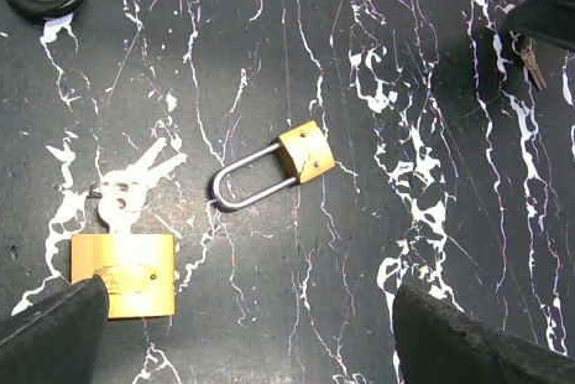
**Checking: how far is the small padlock located at (303, 151) from the brass padlock located at (135, 269)? Use inches. Just the number.**
4.4

**Which is farther from the spot the photo was taken from, the small padlock located at (303, 151) or the brass padlock located at (135, 269)?**
small padlock

**Set the gripper width for the small padlock located at (303, 151): how wide is it? Use inches. Just the number.**
0.9

